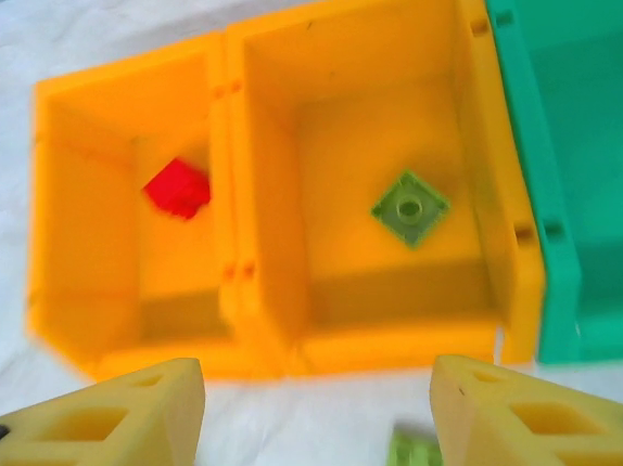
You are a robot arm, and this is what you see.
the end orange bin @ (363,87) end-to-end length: 7.0 in.
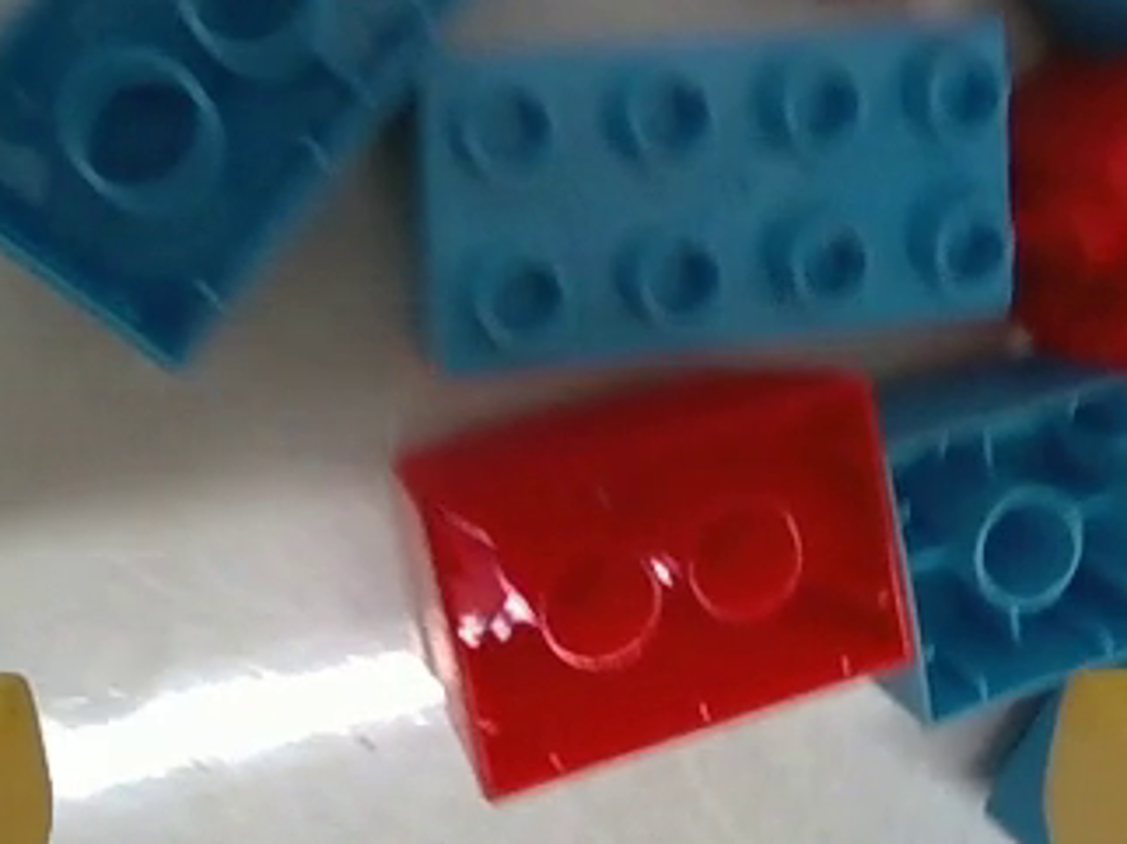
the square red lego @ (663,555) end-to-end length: 1.9 in.
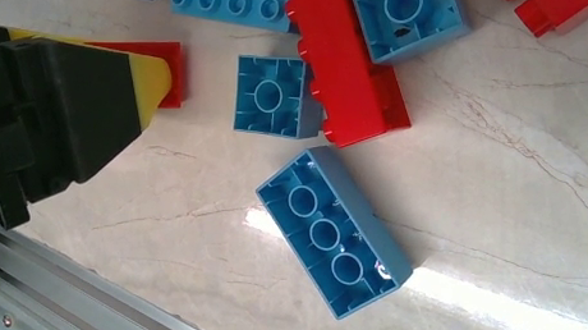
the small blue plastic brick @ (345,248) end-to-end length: 2.5 in.
